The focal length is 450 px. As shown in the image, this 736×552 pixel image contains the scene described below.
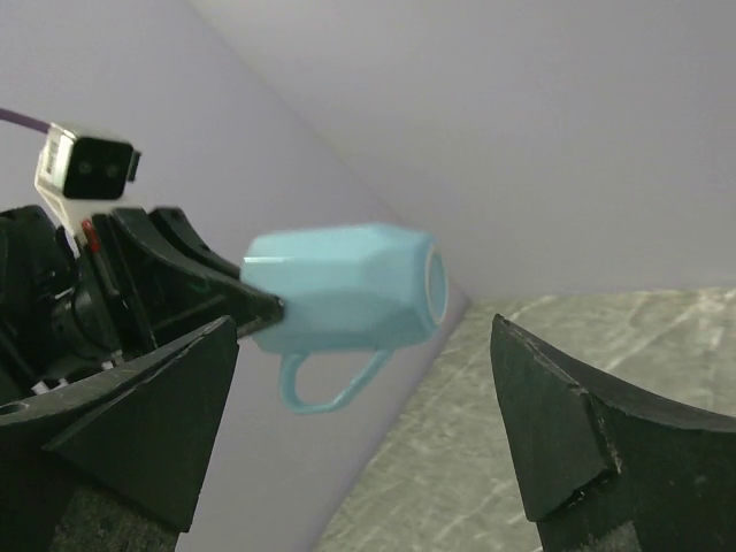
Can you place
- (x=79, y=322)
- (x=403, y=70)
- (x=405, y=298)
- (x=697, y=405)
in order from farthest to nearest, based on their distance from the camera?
1. (x=403, y=70)
2. (x=697, y=405)
3. (x=79, y=322)
4. (x=405, y=298)

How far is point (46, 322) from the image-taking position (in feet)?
0.98

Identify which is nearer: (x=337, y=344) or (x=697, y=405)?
(x=337, y=344)

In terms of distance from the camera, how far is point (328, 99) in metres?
0.71

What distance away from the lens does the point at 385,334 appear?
255 millimetres

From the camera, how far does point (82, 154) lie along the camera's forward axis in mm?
266

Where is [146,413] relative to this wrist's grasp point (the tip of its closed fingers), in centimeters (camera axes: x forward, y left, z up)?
(-5.6, 4.2, -1.0)

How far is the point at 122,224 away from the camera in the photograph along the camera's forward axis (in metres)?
0.27

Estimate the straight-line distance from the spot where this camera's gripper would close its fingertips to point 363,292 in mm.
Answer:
100

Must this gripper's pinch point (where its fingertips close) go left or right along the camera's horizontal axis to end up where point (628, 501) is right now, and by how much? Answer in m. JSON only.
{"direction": "right", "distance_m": 0.043}

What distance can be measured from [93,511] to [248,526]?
2.318ft

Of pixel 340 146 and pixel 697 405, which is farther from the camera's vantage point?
pixel 340 146

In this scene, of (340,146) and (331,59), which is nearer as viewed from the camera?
(331,59)

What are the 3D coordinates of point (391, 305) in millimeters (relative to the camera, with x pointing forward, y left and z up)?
(247, -8, -17)

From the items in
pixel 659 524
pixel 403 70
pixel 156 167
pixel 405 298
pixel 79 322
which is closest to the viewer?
pixel 659 524

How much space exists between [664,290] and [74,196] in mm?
625

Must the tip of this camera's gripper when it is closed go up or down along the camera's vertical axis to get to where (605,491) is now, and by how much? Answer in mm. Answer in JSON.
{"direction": "down", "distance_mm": 18}

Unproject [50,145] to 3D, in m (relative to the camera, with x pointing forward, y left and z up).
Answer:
(0.267, 0.195, 0.077)

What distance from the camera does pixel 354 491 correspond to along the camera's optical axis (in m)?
0.73

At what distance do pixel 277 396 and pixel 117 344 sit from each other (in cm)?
48.2

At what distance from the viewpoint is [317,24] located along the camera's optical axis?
599 mm

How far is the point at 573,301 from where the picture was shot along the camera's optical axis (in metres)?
0.68

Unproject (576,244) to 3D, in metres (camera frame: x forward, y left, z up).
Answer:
(0.614, -0.273, 0.040)

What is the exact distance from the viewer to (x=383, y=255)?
0.825 feet

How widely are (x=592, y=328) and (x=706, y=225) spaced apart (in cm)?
19.3

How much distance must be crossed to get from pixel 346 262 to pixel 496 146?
0.39 meters

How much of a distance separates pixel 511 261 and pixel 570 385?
2.214 feet
